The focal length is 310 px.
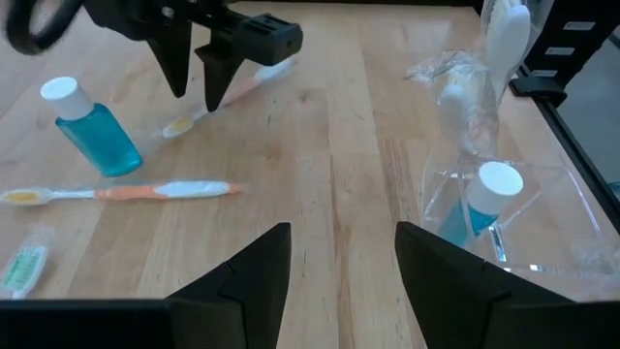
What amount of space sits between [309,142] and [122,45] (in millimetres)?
293

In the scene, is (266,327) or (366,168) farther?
(366,168)

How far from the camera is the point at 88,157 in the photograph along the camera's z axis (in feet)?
0.837

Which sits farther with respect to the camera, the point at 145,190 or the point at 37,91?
the point at 37,91

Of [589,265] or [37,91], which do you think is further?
[37,91]

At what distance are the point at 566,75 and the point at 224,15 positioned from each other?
609 millimetres

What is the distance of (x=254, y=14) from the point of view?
1.494 ft

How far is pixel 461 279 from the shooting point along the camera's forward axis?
66 mm

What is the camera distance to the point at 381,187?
0.276 metres

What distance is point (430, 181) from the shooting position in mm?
281

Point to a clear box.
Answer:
(542, 194)

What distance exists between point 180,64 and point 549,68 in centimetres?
60.5

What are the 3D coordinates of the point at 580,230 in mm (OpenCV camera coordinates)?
(220, 43, 255)

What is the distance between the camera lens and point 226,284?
2.50 inches

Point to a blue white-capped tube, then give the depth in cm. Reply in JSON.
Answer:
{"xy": [484, 209], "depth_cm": 17.1}

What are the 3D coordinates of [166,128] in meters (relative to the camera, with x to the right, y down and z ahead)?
(-0.147, -0.049, 0.313)

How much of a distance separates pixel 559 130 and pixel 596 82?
203.3 centimetres

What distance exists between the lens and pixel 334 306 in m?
0.215

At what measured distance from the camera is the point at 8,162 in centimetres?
28.1
